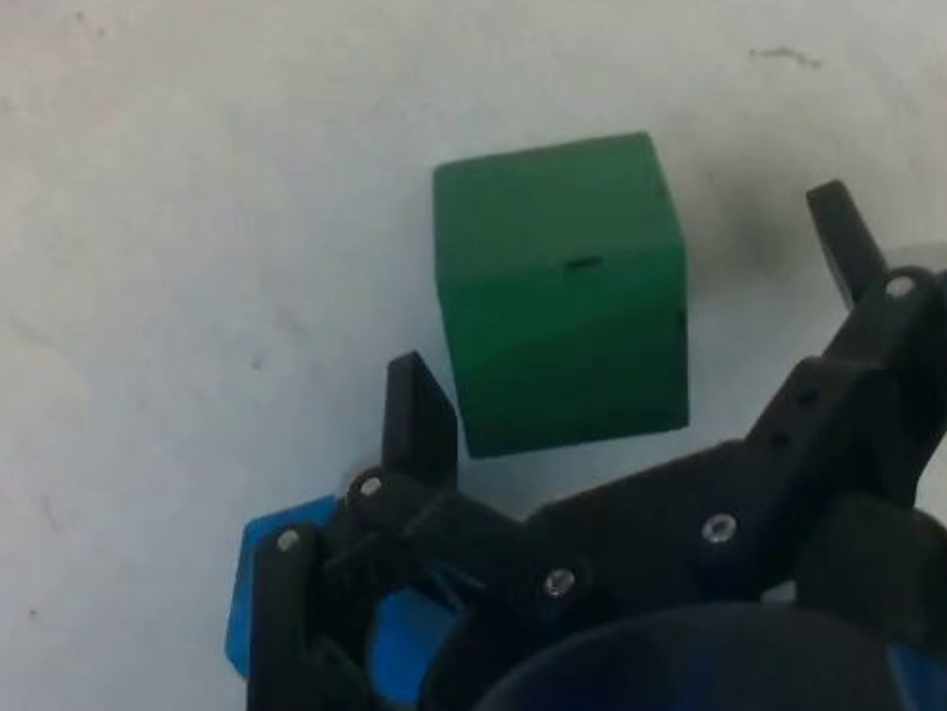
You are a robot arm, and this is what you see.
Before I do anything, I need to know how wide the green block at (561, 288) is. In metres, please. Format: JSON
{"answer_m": 0.049}
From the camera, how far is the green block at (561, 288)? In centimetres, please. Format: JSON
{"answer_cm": 22.9}
